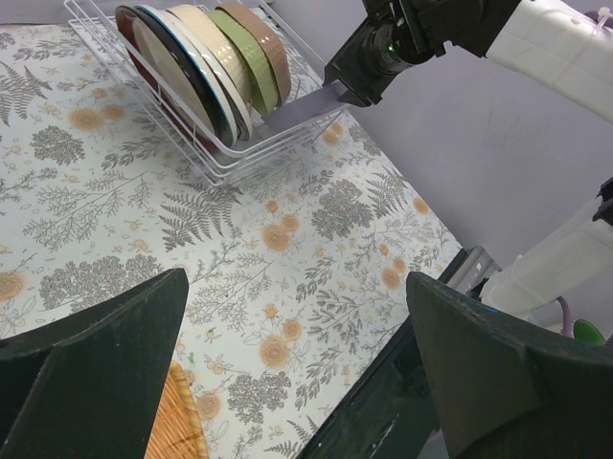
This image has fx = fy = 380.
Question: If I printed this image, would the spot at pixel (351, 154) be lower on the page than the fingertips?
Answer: No.

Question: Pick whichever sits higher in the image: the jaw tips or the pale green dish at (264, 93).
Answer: In the image, the pale green dish at (264, 93) appears higher than the jaw tips.

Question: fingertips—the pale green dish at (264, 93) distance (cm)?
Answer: Something like 41.6 cm.

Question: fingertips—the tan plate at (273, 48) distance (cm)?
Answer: Something like 42.3 cm.

